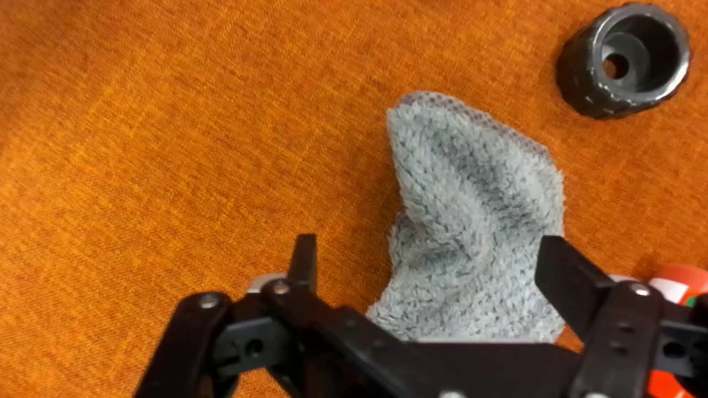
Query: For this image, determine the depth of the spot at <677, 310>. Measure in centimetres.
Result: 11 cm
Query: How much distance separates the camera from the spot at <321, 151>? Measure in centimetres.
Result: 24 cm
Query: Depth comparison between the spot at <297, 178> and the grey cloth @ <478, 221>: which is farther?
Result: the spot at <297, 178>
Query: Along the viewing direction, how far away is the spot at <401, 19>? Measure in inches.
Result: 9 in
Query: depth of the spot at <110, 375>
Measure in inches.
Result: 9 in
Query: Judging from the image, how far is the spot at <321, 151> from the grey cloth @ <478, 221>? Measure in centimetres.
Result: 10 cm
